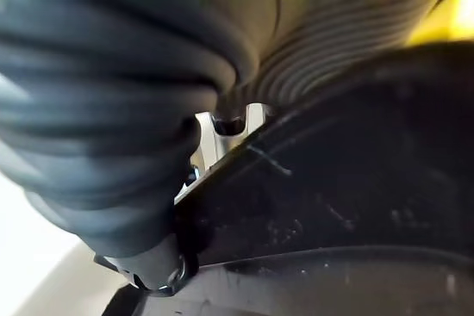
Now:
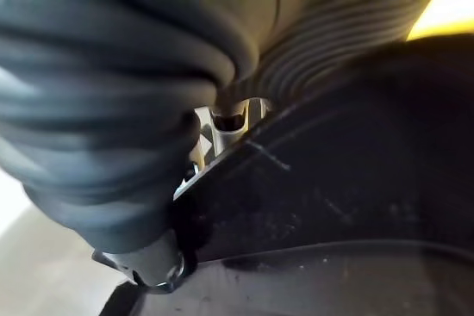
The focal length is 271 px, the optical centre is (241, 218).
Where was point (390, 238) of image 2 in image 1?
moved
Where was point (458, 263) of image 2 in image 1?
moved
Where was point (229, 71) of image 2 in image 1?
on the gripper
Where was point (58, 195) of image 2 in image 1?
on the gripper
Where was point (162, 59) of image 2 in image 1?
on the gripper
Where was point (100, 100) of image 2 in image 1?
on the gripper
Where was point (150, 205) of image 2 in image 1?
on the gripper
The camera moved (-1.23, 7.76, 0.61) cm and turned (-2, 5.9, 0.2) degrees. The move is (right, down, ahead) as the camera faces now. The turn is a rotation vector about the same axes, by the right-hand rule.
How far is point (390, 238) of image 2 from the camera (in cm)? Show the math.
Match in image 1: it moved, so can't triangulate
Estimated depth ≈ 11.0 cm
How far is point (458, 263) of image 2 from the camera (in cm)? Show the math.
Match in image 1: it moved, so can't triangulate
Estimated depth ≈ 10.1 cm
